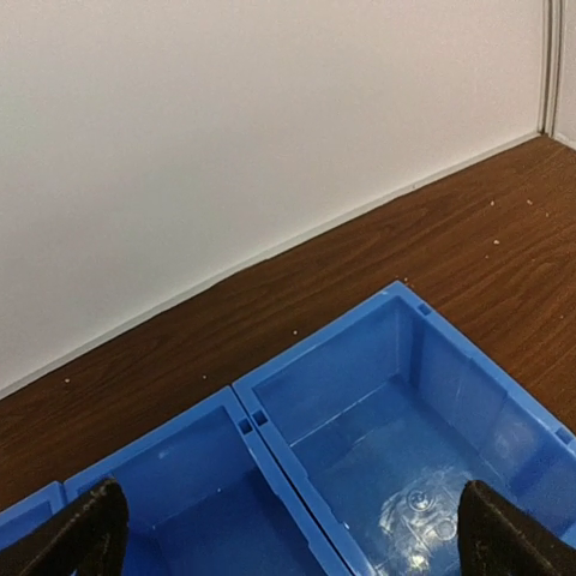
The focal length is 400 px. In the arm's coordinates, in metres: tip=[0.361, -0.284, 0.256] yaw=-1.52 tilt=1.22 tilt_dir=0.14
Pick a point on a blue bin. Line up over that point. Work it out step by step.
Blue bin: at (385, 411)
Going straight down, the gripper lands at: (345, 567)
Error right in the picture ≈ 0.035 m
Error up in the picture ≈ 0.152 m
Picture right, in the arm's axes = (cos(yaw), sin(yaw)) = (cos(-1.52), sin(-1.52)) = (0.051, -0.999)
Picture up, in the arm's axes = (-sin(yaw), cos(yaw)) = (0.999, 0.051)
Move = error right × picture right + error up × picture up = 0.035 × (0.051, -0.999) + 0.152 × (0.999, 0.051) = (0.154, -0.027) m
Target = tip + move = (0.361, -0.284) + (0.154, -0.027) = (0.515, -0.311) m
Length of the move = √(0.154² + (-0.027)²) = 0.156 m
Lined up before the move (within 0.02 m)? 0.156 ≥ 0.02, so no
